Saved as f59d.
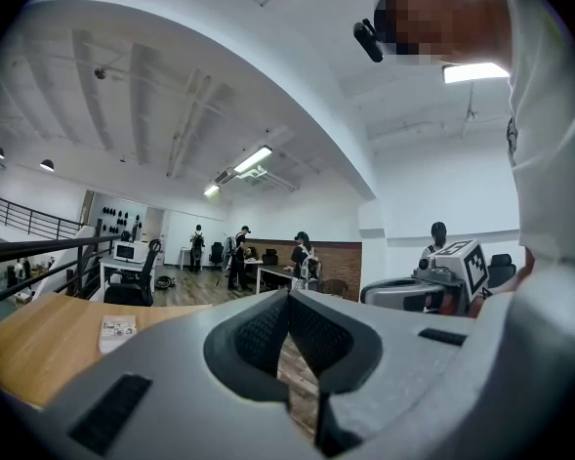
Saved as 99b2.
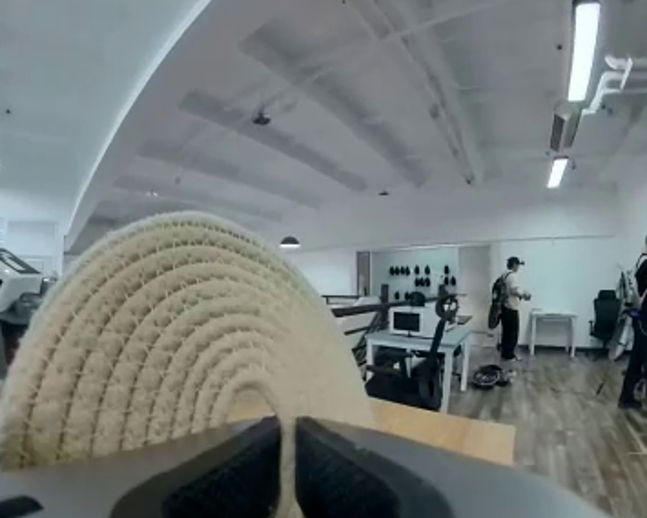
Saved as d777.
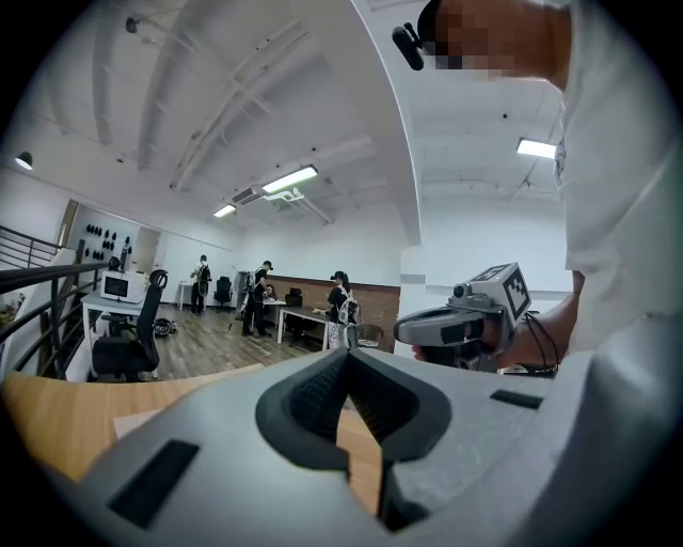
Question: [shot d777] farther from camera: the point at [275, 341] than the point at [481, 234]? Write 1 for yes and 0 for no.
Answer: 1

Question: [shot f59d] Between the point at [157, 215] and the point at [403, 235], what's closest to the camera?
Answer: the point at [403, 235]

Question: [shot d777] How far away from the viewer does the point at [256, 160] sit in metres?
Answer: approximately 2.52 m

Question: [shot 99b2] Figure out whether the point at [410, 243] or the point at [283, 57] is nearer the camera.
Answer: the point at [283, 57]

